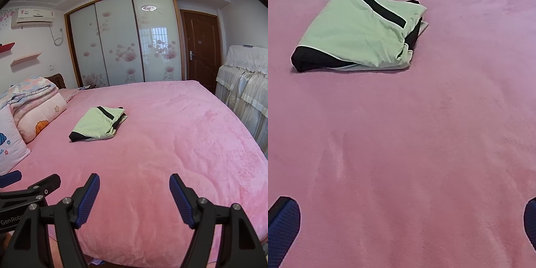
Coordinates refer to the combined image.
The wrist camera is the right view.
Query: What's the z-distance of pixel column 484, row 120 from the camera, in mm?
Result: Looks like 475mm.
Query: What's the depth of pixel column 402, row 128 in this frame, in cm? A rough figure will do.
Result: Looks like 47cm.
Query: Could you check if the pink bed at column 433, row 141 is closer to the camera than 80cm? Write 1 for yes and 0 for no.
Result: 1
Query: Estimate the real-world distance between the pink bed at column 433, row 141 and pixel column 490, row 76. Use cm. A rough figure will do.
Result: Approximately 23cm.
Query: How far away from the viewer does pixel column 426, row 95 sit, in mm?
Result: Maybe 518mm.
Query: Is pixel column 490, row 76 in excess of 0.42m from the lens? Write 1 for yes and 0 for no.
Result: 1
